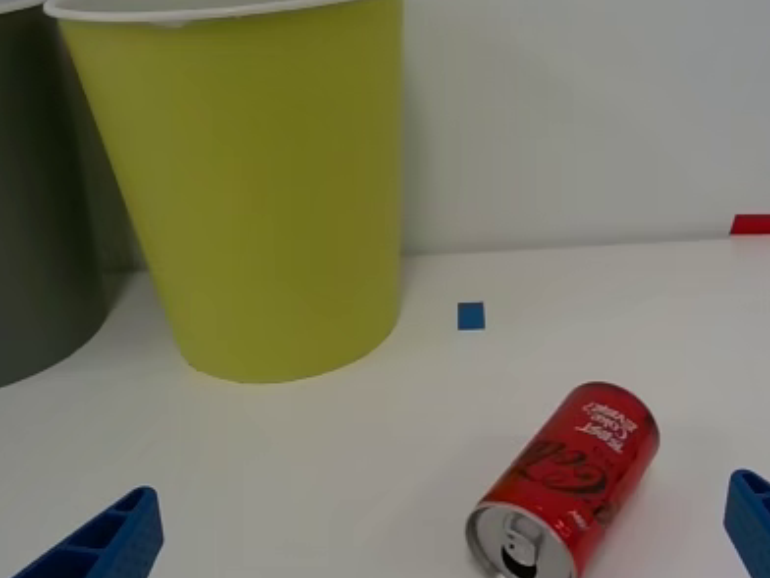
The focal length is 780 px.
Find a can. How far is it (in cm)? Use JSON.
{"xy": [541, 523], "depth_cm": 31.0}
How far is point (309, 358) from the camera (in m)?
0.488
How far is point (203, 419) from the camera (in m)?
0.462
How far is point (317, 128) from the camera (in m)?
0.415
